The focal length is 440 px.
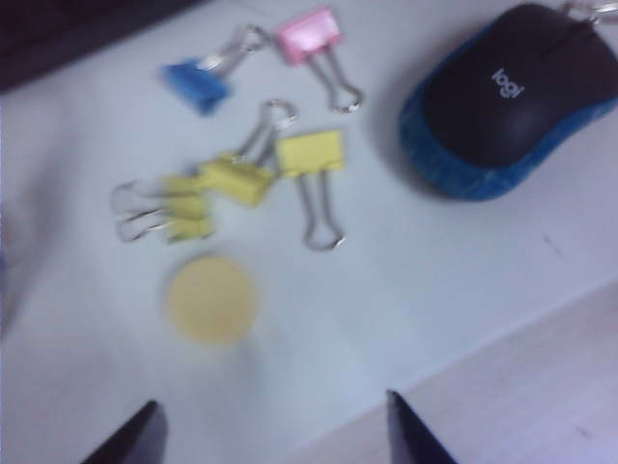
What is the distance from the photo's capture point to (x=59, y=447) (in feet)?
0.538

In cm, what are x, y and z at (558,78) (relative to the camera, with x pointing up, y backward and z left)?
(5.5, -15.7, -8.6)

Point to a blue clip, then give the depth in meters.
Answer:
(195, 84), 0.195 meters

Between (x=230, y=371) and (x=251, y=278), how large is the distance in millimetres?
36

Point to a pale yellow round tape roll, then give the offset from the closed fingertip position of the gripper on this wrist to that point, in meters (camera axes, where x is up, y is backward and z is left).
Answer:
[210, 301], offset (0.012, -0.070, 0.031)

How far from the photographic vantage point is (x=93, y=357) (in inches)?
6.78

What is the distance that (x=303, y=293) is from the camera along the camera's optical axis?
17.5 centimetres

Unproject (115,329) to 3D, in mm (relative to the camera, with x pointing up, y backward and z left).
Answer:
(-38, -175, 80)

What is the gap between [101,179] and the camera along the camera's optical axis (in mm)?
193

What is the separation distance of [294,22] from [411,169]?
0.282 feet

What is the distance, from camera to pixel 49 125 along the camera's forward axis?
202 millimetres

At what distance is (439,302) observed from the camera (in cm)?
17.1

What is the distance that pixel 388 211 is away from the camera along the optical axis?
0.598 feet

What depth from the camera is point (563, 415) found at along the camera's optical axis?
15.8 cm

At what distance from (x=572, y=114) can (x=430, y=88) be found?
2.00 inches

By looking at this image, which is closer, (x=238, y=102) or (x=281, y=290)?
(x=281, y=290)

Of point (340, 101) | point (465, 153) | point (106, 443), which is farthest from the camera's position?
point (340, 101)

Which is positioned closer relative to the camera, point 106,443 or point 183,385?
point 106,443

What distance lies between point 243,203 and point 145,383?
0.263ft

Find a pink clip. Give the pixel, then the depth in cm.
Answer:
(309, 33), 20.0 cm
